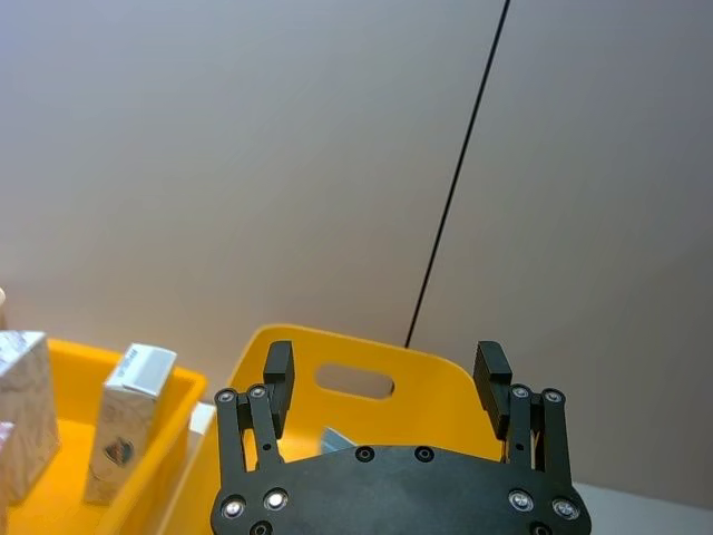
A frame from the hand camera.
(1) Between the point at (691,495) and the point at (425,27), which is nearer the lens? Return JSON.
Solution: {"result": "point at (425,27)"}
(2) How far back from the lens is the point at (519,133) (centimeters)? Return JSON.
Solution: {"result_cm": 38.7}
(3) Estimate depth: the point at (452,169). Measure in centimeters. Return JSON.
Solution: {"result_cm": 39.8}
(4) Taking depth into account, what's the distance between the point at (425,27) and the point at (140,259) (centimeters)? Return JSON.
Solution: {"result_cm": 33.6}
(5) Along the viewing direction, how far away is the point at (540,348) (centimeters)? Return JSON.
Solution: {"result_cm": 44.0}
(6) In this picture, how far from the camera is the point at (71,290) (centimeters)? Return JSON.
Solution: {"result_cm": 43.4}
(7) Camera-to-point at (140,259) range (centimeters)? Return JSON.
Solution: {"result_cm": 42.4}
